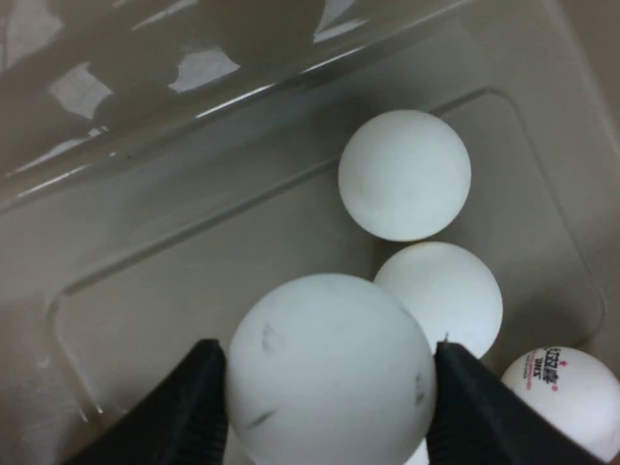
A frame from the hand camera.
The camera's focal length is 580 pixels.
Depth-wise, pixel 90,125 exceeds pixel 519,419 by four inches.
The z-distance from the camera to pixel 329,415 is four inches.
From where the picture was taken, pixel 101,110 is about seven inches away.
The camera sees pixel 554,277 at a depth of nine inches.
